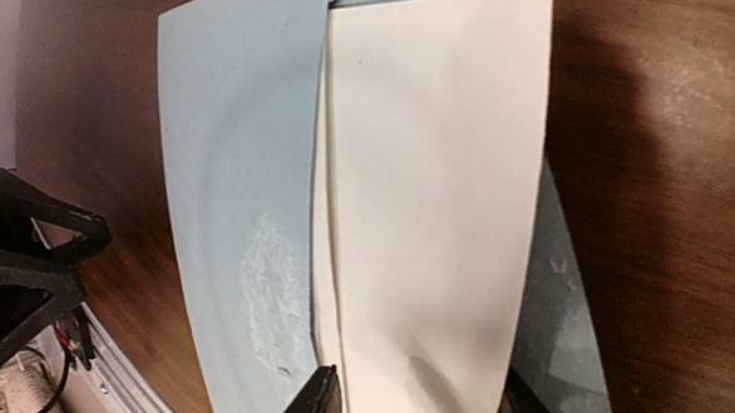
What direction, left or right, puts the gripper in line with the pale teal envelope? Left.
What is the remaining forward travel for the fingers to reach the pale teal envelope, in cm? Approx. 6.8 cm.
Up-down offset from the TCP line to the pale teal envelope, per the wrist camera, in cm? Up: 6.9 cm.
